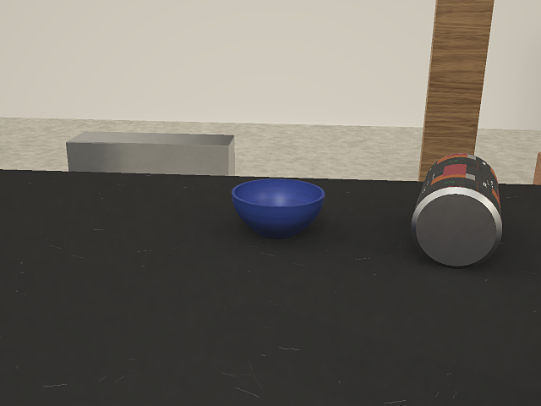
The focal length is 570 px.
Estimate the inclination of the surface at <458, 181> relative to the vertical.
roughly 87°
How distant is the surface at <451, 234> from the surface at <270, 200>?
roughly 17.4 cm
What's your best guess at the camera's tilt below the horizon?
roughly 19°
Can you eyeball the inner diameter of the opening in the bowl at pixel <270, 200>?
roughly 7.6 cm
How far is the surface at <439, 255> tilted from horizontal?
roughly 90°
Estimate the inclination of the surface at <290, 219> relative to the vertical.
roughly 20°
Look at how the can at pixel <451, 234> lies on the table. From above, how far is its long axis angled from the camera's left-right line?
roughly 71°
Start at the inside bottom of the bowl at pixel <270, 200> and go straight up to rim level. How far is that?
roughly 3.5 cm
